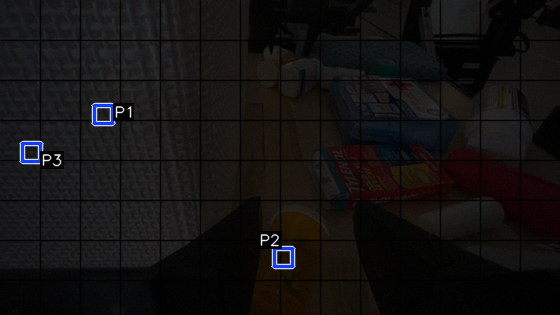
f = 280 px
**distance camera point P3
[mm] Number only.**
135

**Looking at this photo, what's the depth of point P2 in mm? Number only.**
214

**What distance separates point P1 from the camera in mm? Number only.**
125

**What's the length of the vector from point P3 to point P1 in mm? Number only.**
47

